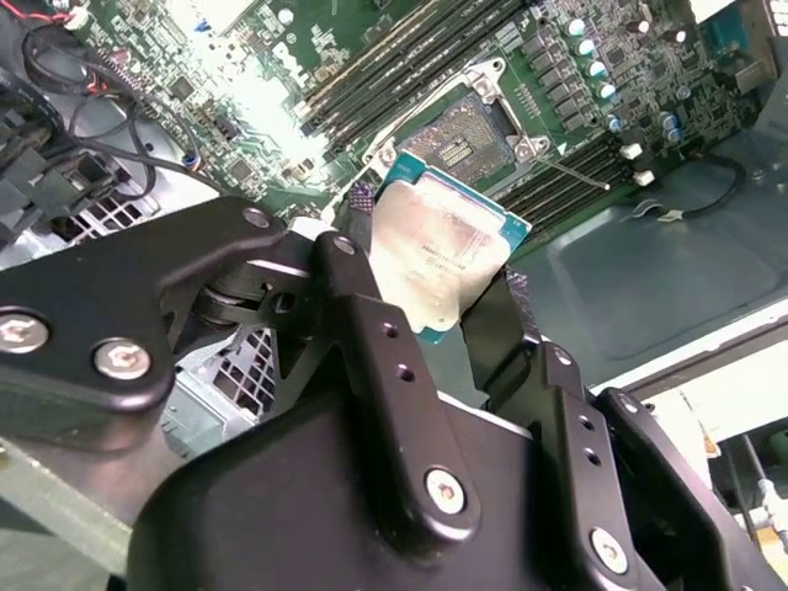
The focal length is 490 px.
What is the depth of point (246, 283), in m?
0.100
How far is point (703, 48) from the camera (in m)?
0.273
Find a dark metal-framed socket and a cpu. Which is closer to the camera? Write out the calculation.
Dark metal-framed socket: pixel (474, 129), depth ≈ 30.0 cm
Cpu: pixel (443, 253), depth ≈ 14.5 cm
Depths: 14.5 < 30.0
Closer: cpu
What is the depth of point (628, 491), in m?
0.100
